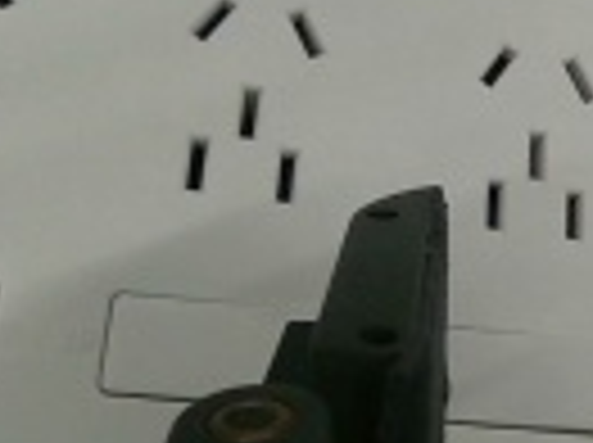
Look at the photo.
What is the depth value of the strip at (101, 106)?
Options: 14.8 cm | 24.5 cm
14.8 cm
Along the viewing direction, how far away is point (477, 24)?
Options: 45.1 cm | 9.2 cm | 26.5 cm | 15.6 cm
15.6 cm
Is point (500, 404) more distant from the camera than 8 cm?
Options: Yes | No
Yes
